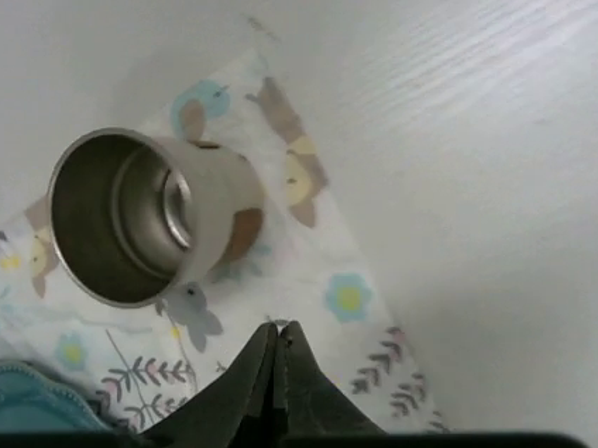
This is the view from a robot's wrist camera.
**What's the range from the camera to the cup at 136,217? Tell me briefly.**
283 mm, roughly.

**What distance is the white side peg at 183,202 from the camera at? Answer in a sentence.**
I don't see the white side peg anywhere in the frame.

